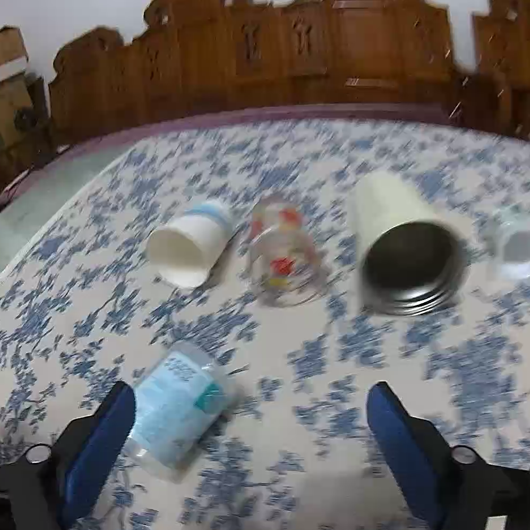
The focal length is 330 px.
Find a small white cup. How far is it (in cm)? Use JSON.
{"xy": [186, 246], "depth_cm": 30.0}
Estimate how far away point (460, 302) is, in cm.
25.4
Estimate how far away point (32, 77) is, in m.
1.417
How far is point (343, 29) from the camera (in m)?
0.922
